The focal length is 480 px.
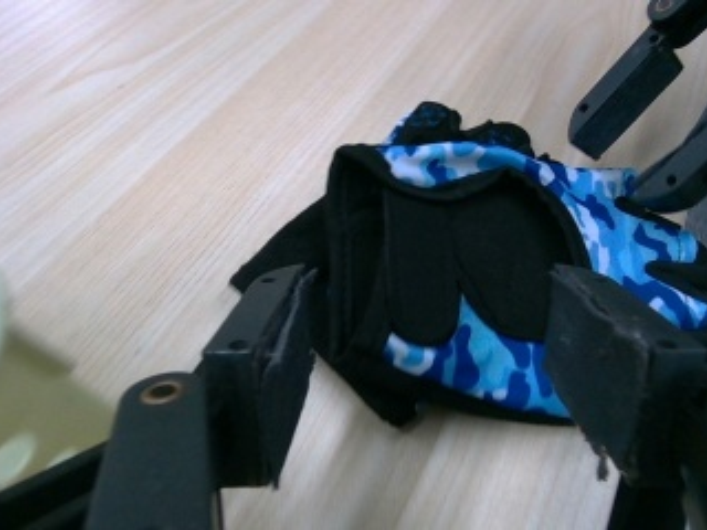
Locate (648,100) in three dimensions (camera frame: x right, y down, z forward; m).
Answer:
(0.100, -0.056, 0.154)

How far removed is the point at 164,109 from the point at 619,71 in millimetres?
179

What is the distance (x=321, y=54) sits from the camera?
22.7 centimetres

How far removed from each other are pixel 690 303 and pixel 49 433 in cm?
18.6

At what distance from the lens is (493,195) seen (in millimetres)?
146

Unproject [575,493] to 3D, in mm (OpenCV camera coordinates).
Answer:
(61, 62, 126)

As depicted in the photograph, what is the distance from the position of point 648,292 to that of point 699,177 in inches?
1.41

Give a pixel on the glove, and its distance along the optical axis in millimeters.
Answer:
[465,274], 134 millimeters

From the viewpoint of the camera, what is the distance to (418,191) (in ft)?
0.462

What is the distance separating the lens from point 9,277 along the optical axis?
16.8 cm

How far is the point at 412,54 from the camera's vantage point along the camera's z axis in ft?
0.739

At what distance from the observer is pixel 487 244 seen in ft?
0.458

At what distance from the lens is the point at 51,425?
0.462 ft

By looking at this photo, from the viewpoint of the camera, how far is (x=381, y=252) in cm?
13.0

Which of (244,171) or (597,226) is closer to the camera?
(597,226)

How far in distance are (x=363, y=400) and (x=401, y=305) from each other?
0.033 m

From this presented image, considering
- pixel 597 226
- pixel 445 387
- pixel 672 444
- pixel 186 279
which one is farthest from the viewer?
pixel 186 279

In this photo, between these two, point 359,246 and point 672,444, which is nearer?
point 672,444
